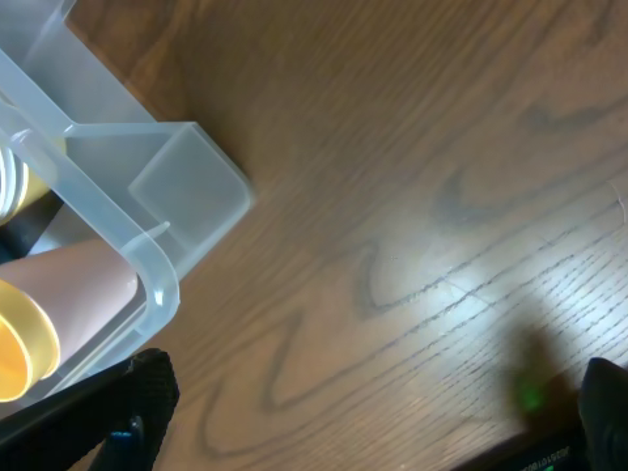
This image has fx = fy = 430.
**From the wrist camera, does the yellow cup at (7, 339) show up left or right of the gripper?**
left

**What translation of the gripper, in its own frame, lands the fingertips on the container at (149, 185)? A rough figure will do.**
The TCP reaches the container at (149, 185) after a tool-frame translation of 0.16 m to the left, 0.02 m down and 0.22 m forward.

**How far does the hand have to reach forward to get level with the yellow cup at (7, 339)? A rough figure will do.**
0.11 m more.

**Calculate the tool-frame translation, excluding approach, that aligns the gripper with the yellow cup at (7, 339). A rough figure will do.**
The gripper should go 0.20 m to the left and 0.08 m down.

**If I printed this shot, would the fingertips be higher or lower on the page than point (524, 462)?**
The fingertips are higher in the shot.

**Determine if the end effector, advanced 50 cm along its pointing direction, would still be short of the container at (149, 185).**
no

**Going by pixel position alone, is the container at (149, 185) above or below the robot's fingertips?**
The container at (149, 185) appears above the robot's fingertips in the frame.

